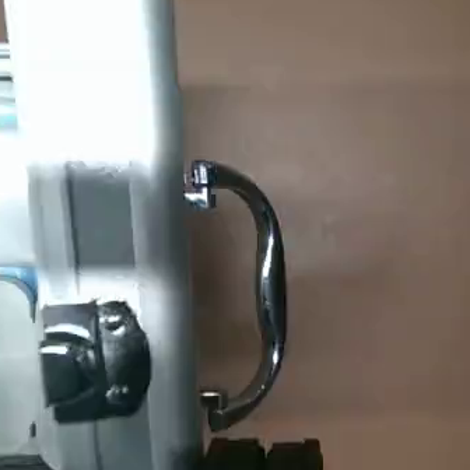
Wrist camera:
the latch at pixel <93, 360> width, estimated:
2.8 cm.
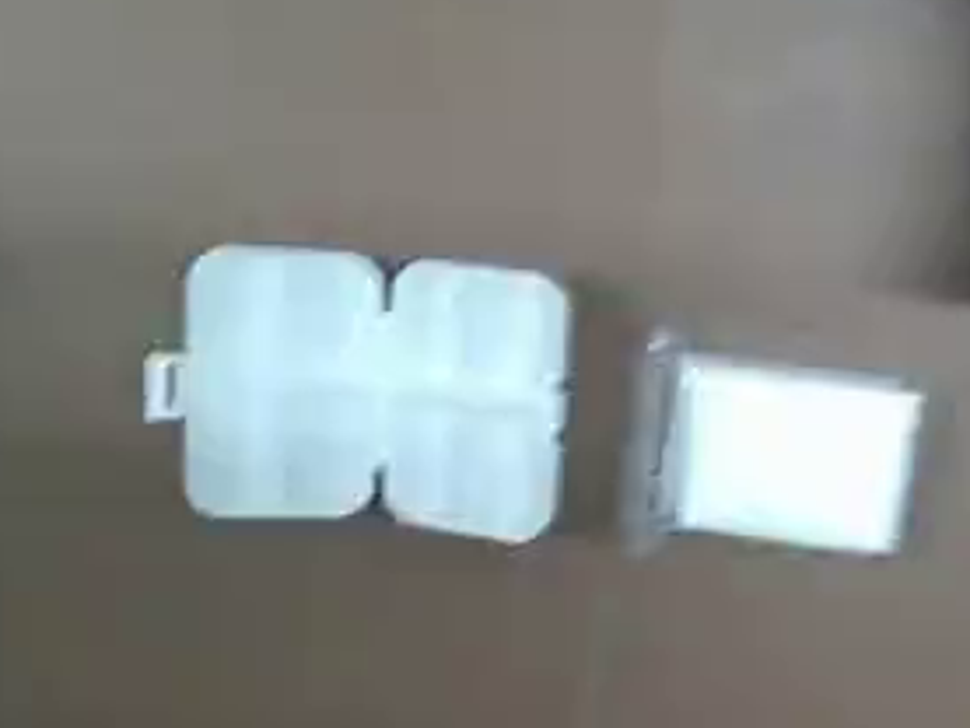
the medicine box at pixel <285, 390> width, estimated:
10.8 cm.
